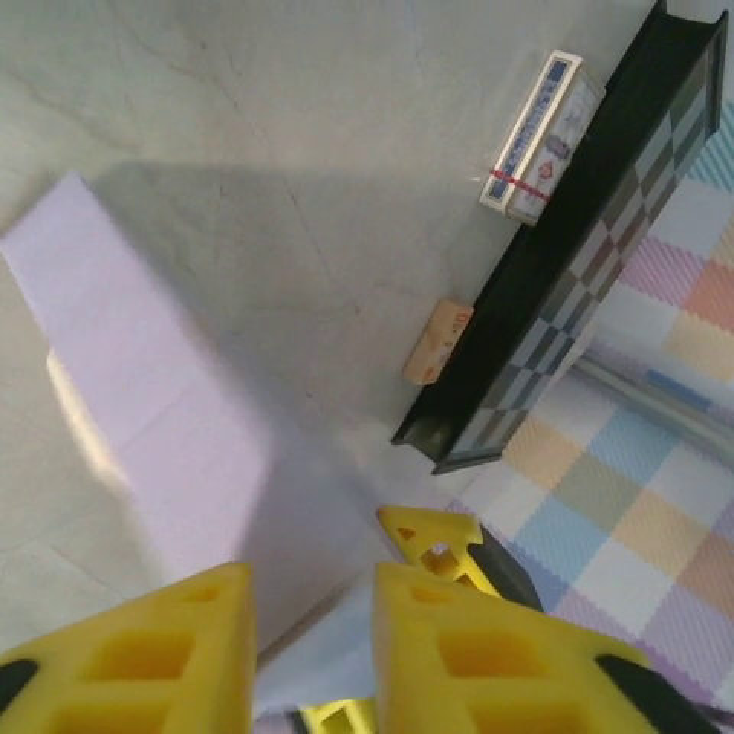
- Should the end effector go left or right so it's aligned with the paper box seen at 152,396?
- left
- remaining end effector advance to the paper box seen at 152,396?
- 4.5 centimetres
